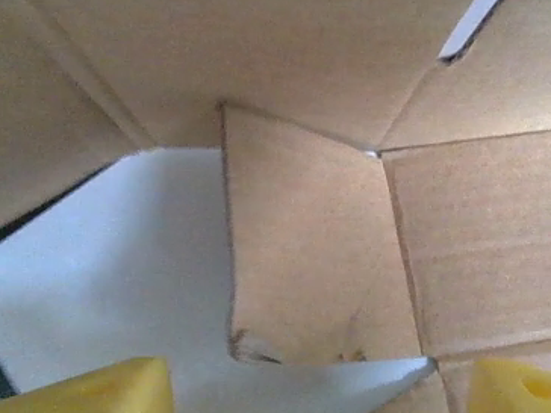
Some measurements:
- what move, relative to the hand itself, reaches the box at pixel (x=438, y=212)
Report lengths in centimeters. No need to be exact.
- Estimate: 3 cm right, 1 cm up and 4 cm forward.
